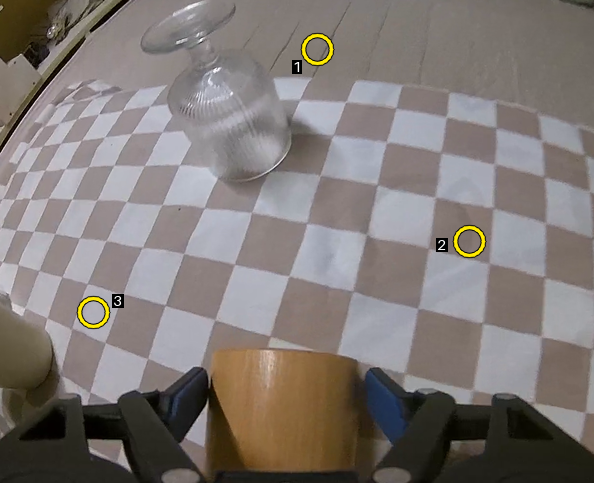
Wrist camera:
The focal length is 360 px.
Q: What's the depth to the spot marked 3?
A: 24.0 centimeters.
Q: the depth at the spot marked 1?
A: 44.3 centimeters.
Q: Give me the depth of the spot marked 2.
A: 20.5 centimeters.
